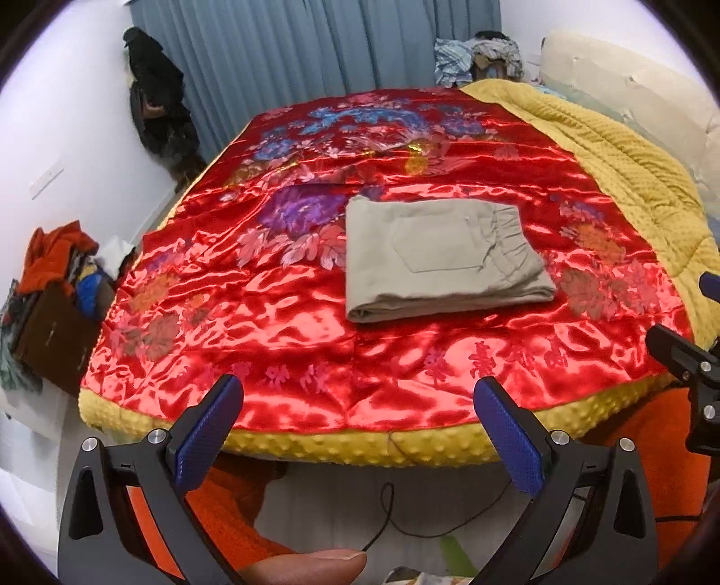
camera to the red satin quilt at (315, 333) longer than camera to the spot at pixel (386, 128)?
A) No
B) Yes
A
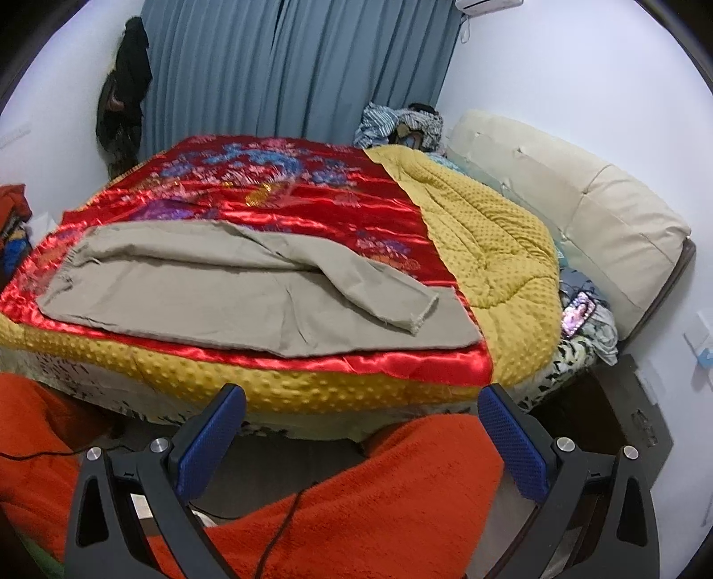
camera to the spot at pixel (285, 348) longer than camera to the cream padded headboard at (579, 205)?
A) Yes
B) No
B
